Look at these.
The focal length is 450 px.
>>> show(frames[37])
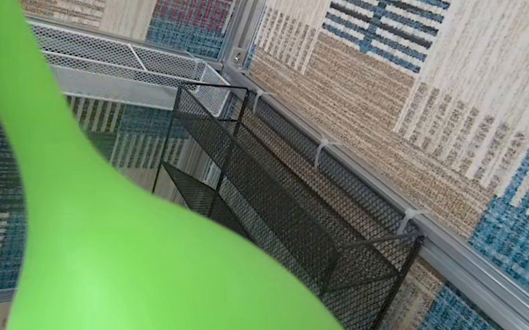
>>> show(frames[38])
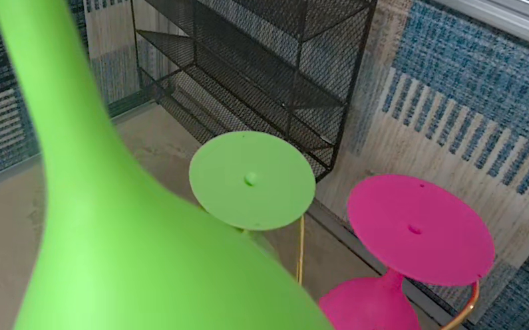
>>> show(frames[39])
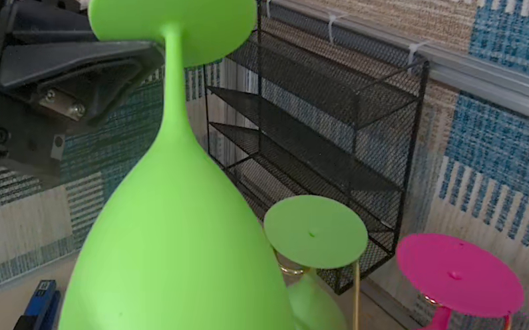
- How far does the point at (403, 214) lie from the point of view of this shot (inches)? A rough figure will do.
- The range from the camera to the point at (403, 214) is 29 inches.
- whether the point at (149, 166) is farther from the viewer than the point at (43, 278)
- no
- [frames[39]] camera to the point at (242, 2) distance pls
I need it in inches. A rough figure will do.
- Looking through the camera, the point at (242, 2) is about 7 inches away.
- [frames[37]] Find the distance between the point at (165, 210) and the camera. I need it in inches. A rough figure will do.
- From the lens, the point at (165, 210) is about 3 inches away.
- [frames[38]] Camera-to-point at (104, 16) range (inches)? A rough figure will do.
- The z-distance from the camera to the point at (104, 16) is 29 inches.
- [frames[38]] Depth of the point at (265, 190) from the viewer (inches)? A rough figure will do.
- The point at (265, 190) appears at a camera distance of 11 inches.
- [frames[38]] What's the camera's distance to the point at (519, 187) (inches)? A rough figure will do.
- From the lens, the point at (519, 187) is about 21 inches away.
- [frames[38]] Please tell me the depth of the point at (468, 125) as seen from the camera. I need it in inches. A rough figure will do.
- The distance between the lens and the point at (468, 125) is 21 inches.
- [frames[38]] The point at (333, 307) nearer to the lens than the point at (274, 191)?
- no
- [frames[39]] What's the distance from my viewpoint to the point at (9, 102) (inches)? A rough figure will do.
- The depth of the point at (9, 102) is 8 inches.
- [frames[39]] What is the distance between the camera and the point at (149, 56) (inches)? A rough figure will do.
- In camera coordinates, the point at (149, 56) has a depth of 8 inches.
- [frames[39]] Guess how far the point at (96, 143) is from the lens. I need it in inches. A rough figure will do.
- The distance between the lens and the point at (96, 143) is 31 inches.
